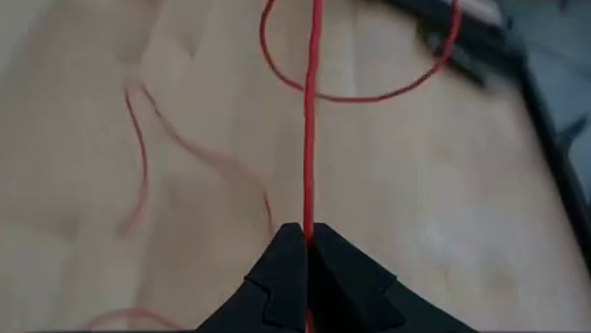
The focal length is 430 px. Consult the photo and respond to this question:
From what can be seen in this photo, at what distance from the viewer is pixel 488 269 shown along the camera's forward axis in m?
0.422

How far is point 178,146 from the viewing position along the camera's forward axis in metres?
0.327

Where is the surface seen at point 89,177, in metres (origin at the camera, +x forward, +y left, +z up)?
(0.280, 0.139, -0.007)

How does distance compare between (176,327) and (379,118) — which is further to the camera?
(379,118)

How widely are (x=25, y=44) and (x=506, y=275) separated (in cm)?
46.9

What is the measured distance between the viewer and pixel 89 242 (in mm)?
258

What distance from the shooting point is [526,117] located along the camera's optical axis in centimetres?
63.5

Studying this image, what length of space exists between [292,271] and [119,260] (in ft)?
0.720

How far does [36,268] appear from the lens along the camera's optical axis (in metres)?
0.236

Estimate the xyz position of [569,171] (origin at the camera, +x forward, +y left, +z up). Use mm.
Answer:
(568, -345, -7)

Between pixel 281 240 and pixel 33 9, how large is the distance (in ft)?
1.135

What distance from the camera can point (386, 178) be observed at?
1.386 ft

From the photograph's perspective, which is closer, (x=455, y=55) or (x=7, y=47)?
(x=7, y=47)

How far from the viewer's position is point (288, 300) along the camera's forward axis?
6.5cm

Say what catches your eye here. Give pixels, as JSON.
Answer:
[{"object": "red cord", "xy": [309, 125]}]

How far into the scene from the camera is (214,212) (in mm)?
312

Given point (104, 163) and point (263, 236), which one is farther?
point (263, 236)

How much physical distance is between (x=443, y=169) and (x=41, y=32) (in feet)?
1.317
